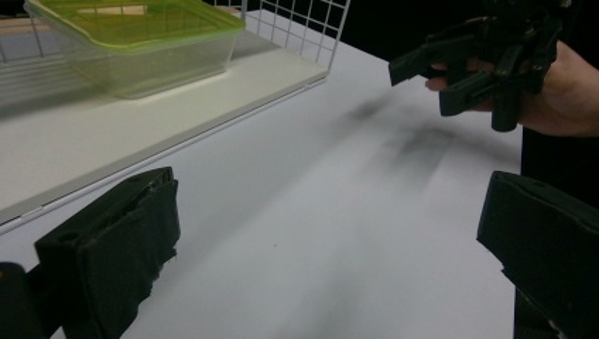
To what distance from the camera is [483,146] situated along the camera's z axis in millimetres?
369

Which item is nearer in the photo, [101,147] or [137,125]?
[101,147]

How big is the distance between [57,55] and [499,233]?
1.170ft

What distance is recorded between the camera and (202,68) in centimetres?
29.4

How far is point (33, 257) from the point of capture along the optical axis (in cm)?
15.3

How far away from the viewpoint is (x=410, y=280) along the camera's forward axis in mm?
195

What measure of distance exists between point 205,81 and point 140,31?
3.74 inches

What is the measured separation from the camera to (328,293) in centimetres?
17.6

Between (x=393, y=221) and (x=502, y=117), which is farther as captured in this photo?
(x=502, y=117)

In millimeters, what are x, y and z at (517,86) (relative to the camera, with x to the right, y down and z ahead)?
(166, -63, 232)

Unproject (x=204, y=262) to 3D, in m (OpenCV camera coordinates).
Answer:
(-0.054, 0.052, 0.173)

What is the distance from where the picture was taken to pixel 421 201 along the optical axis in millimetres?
260

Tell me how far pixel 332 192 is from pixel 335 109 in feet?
0.467

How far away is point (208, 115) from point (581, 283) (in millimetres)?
249

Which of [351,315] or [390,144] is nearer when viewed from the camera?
[351,315]

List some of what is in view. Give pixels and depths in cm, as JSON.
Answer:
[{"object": "container", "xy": [134, 43], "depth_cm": 21.6}]

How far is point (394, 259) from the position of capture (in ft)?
0.675

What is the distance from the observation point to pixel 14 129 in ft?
0.644
